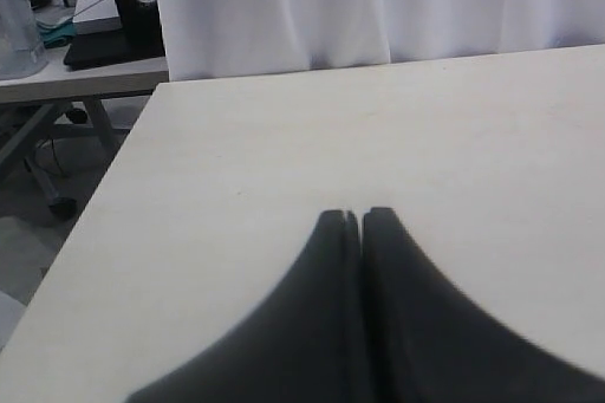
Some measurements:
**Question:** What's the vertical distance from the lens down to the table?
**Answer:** It's 28.0 cm up.

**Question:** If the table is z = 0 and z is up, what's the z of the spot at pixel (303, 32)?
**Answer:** It's 5.0 cm up.

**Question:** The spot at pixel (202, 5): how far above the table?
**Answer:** It's 9.2 cm up.

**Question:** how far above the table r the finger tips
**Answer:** I'd estimate 19.4 cm.

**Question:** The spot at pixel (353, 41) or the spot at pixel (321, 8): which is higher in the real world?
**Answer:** The spot at pixel (321, 8) is higher.

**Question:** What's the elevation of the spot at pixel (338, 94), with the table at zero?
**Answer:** Its height is 0.0 cm.

